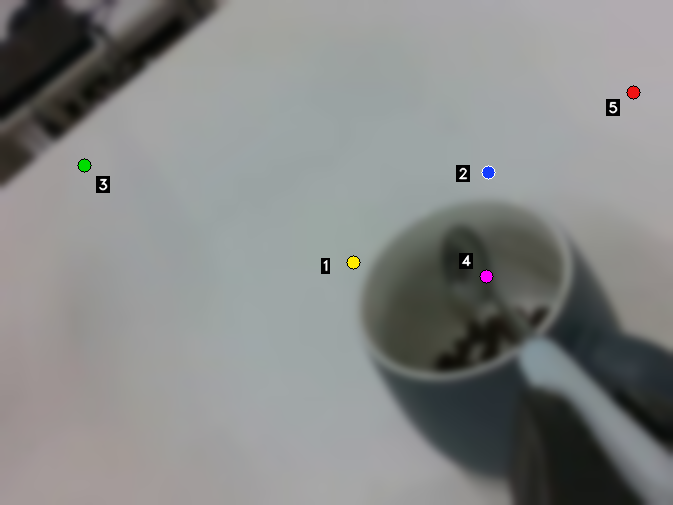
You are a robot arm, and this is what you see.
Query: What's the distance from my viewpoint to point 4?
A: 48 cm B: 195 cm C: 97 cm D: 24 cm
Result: D: 24 cm
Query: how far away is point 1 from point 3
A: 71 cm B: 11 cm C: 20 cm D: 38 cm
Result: D: 38 cm
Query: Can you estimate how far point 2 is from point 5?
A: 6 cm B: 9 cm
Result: B: 9 cm
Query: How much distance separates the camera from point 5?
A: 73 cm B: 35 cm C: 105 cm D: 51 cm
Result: B: 35 cm
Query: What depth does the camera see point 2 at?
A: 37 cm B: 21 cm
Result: A: 37 cm
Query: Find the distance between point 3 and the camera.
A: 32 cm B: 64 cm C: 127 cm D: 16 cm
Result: B: 64 cm
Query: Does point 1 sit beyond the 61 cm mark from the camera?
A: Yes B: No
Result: B: No
